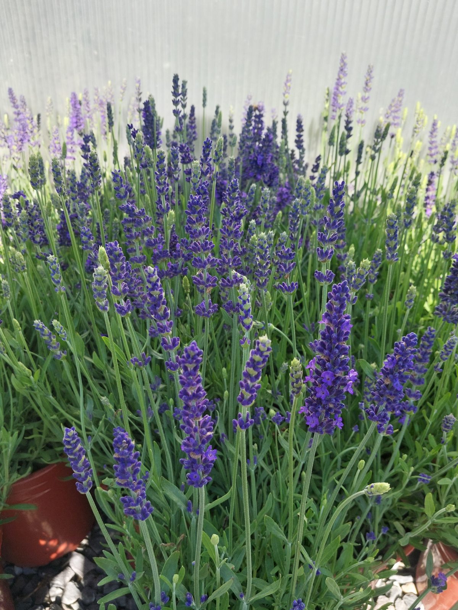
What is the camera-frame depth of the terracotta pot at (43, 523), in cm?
40.6
